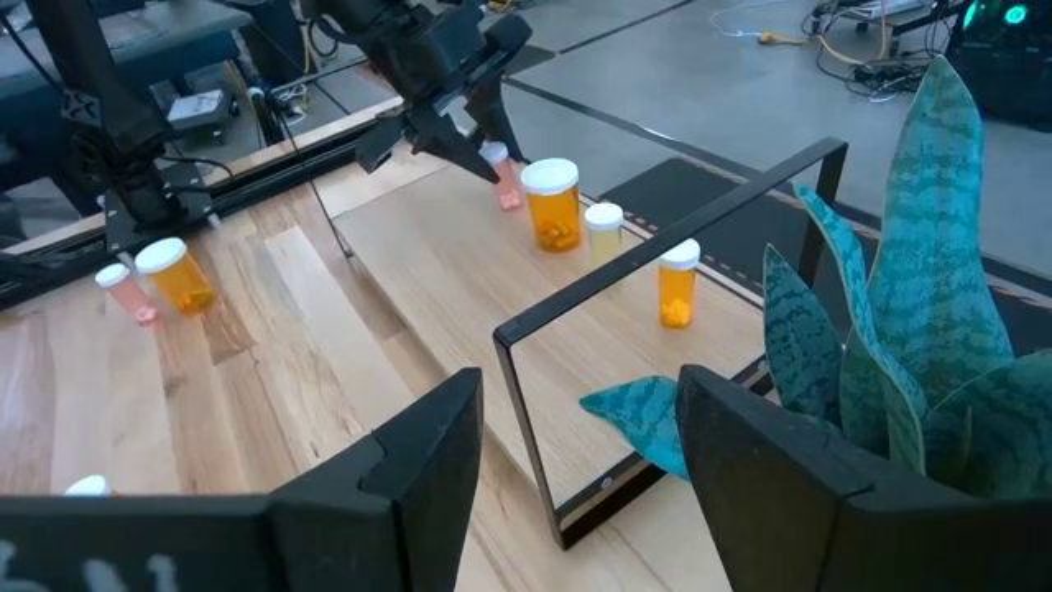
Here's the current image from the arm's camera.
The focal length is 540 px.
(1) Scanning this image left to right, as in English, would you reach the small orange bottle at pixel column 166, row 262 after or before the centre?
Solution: Before
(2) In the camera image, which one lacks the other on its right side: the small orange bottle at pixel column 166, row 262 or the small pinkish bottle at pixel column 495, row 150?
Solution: The small pinkish bottle
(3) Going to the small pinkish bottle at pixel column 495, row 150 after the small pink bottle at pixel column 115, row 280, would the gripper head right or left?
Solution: Right
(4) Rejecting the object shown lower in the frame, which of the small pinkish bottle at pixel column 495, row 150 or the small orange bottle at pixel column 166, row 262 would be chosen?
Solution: The small pinkish bottle
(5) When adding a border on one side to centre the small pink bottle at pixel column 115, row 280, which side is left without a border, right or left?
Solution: Right
